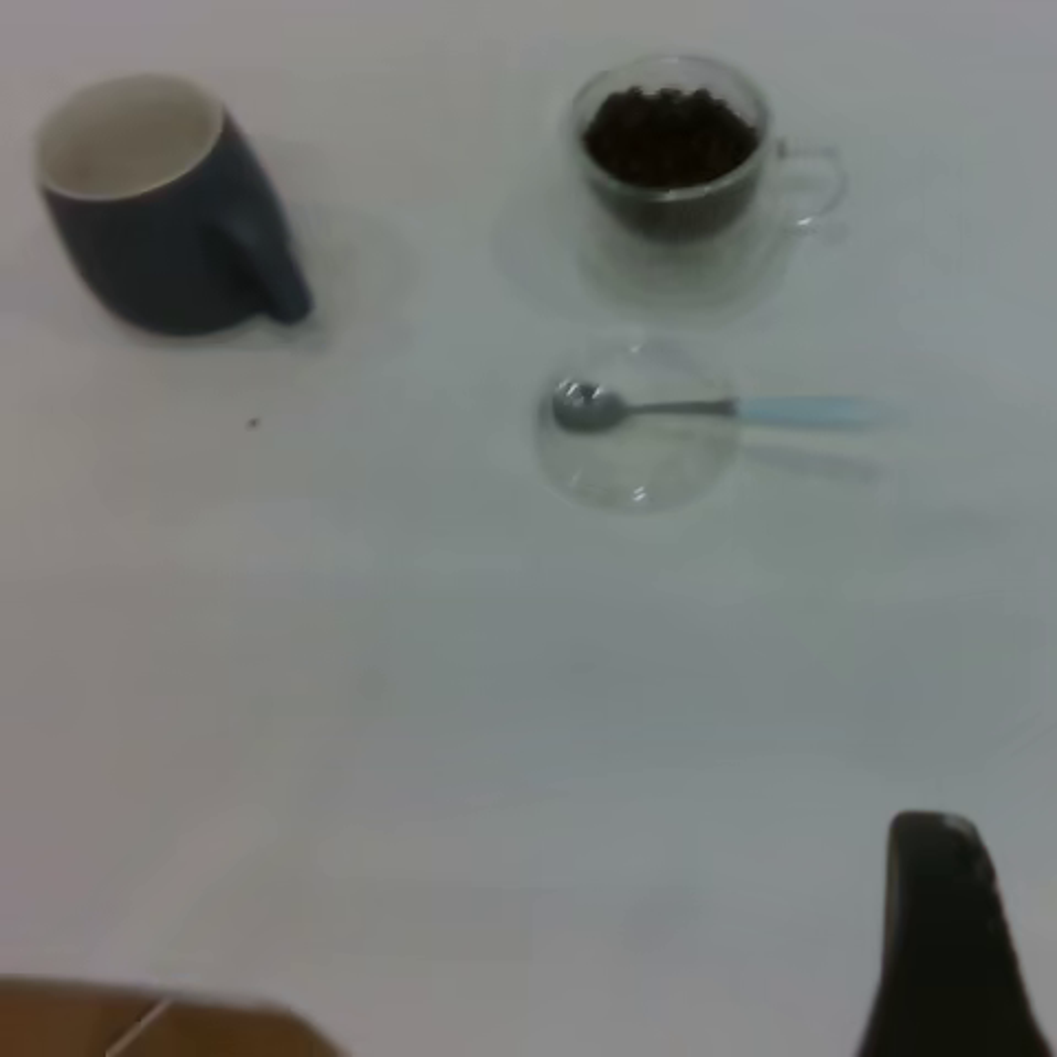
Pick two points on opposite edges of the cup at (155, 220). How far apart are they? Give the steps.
Real size ~ 8.8 cm
Edge pixels: (70, 259), (263, 172)
Apparent size = sqrt((263 - 70)**2 + (259 - 172)**2) = 212 px
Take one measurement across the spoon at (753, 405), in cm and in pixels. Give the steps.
Real size ~ 13.8 cm
Edge pixels: (551, 405), (875, 405)
Apparent size = 875 - 551 = 324 px
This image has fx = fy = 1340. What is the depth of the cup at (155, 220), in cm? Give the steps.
Distance from the camera = focal length * real size / apparent size = 1340 * 8.8 / 212 = 55.6 cm
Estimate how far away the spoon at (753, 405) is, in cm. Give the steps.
Distance from the camera = focal length * real size / apparent size = 1340 * 13.8 / 324 = 57.1 cm
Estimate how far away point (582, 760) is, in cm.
49.3
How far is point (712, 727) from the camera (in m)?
0.497
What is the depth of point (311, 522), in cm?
54.9
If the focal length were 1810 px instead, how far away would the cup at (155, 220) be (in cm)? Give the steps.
Distance from the camera = focal length * real size / apparent size = 1810 * 8.8 / 212 = 75.1 cm
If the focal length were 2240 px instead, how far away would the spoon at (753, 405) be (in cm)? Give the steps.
Distance from the camera = focal length * real size / apparent size = 2240 * 13.8 / 324 = 95.4 cm
